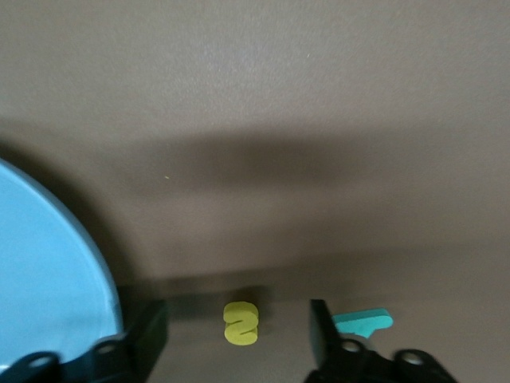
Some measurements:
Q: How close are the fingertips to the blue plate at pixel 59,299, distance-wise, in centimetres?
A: 10.1
